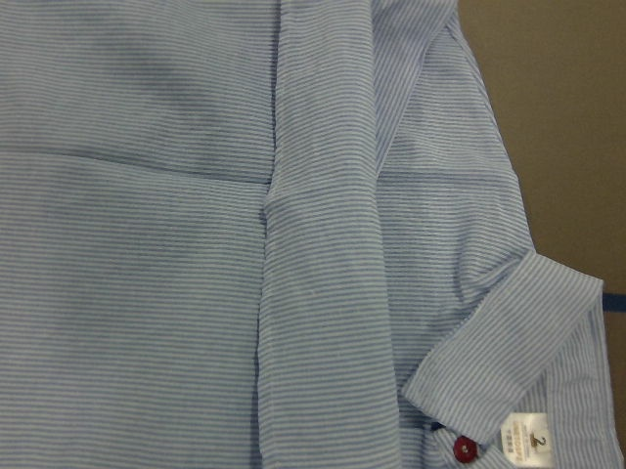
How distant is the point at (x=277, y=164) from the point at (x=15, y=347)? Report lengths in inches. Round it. 6 inches
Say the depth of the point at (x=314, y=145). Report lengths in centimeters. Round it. I'd estimate 24 centimeters.
